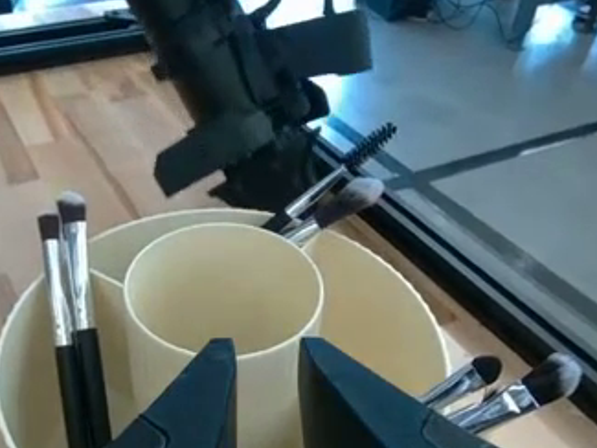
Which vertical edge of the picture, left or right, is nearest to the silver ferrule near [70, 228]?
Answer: Left.
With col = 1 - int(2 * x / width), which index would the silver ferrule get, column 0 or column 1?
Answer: Column 1.
